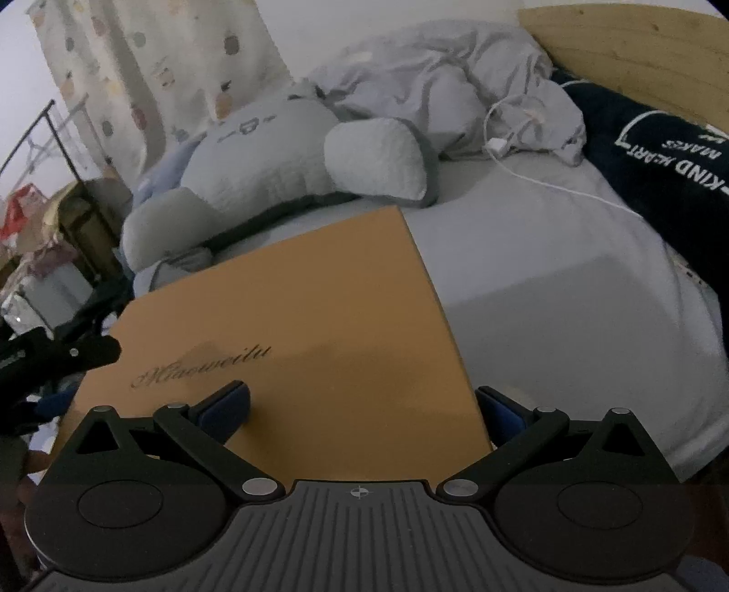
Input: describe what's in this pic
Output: A black gripper is in front of a flat tan box with script lettering, next to a bed with grey bedding, a plush cushion and a white cable.
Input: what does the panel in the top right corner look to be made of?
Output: It looks like pale wood with visible grain.
Input: camera distance: point [83, 270] less than the grey bed sheet at pixel [546, 282]?
Output: no
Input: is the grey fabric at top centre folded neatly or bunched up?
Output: It's bunched up in a loose, wrinkled heap.
Input: From where this photo was taken, how far away is point [260, 302]?
Output: 188 mm
